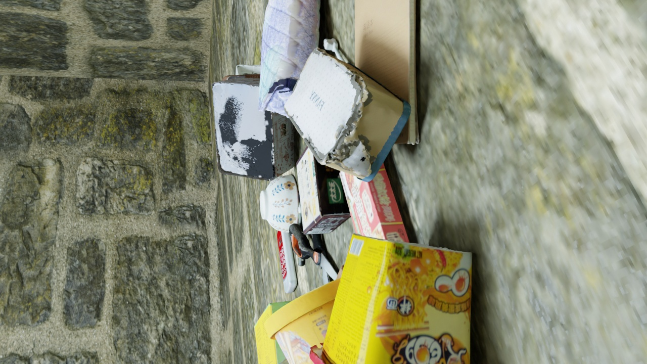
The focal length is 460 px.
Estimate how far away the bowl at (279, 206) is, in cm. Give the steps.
Edge pixels: (282, 175), (282, 231)
Actual size across the line of sight: about 11.0 cm
Size in the image = 231 - 175 = 56 px
Distance = focal length * actual size / size in the image = 460 * 11.0 / 56 = 90.4 cm
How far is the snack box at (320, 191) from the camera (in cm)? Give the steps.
Edge pixels: (306, 148), (316, 234)
Actual size across the line of sight: about 11.9 cm
Size in the image = sqrt((316 - 306)^2 + (234 - 148)^2) = 87 px
Distance = focal length * actual size / size in the image = 460 * 11.9 / 87 = 62.9 cm
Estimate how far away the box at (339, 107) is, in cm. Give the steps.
Edge pixels: (293, 89), (393, 145)
Actual size across the line of sight: about 11.9 cm
Size in the image = sqrt((393 - 293)^2 + (145 - 89)^2) = 115 px
Distance = focal length * actual size / size in the image = 460 * 11.9 / 115 = 47.6 cm
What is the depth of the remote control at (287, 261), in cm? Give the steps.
Edge pixels: (282, 232), (291, 292)
Actual size across the line of sight: about 12.4 cm
Size in the image = sqrt((291 - 282)^2 + (292 - 232)^2) = 61 px
Distance = focal length * actual size / size in the image = 460 * 12.4 / 61 = 93.5 cm
